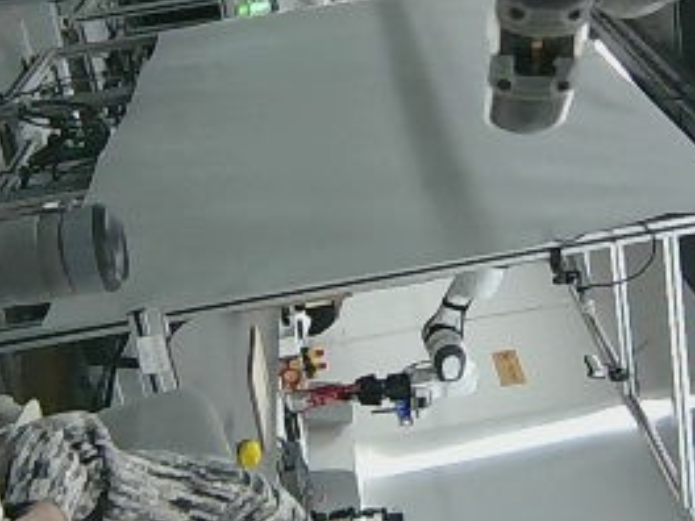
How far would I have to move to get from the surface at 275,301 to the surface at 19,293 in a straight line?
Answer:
1.40 meters
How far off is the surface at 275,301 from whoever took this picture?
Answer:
2.40 meters
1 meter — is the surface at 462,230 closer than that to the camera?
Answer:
no
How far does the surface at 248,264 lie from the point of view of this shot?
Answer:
2.51 meters
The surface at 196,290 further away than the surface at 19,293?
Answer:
yes
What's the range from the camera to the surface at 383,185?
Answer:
2.75 meters
